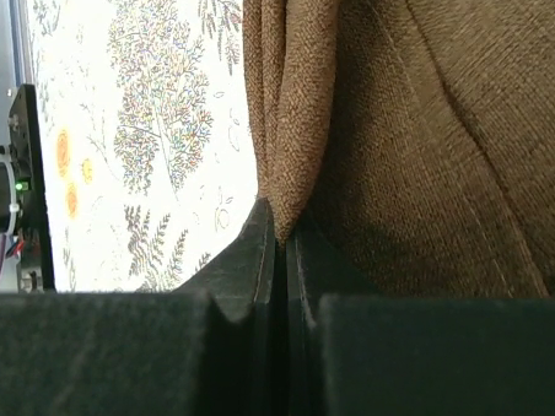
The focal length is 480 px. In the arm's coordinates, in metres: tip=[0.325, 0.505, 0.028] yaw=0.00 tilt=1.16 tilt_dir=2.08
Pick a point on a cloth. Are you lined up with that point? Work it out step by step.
Cloth: pixel (464, 11)
Spot straight below the gripper: (284, 208)
Error right in the image ≈ 0.060 m
Error up in the image ≈ 0.047 m
Image right, in the arm's axes = (cos(yaw), sin(yaw)) = (cos(0.00), sin(0.00)) = (1.000, 0.000)
Image up, in the arm's axes = (-sin(yaw), cos(yaw)) = (0.000, 1.000)
Move = error right × image right + error up × image up = 0.060 × (1.000, 0.000) + 0.047 × (0.000, 1.000) = (0.060, 0.047) m
Goal = tip + move = (0.325, 0.505) + (0.060, 0.047) = (0.385, 0.552) m
Distance to move = √(0.060² + 0.047²) = 0.076 m
Lined up (within 0.02 m)? 0.076 ≥ 0.02, so no
